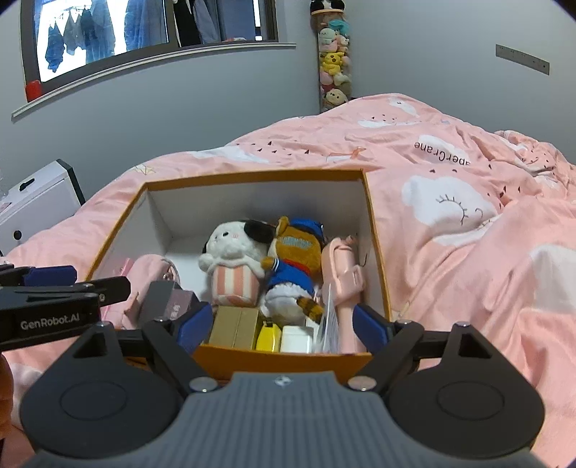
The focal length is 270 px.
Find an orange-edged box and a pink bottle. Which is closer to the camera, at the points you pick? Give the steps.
Orange-edged box: at (171, 220), depth ≈ 39.1 cm
Pink bottle: at (342, 275), depth ≈ 28.7 cm
Compare the depths: 28.7 < 39.1
Closer: pink bottle
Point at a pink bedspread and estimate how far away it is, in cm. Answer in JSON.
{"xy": [475, 210], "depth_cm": 31.8}
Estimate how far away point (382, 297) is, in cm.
19.7
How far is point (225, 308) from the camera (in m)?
0.262
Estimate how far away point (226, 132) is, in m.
1.652
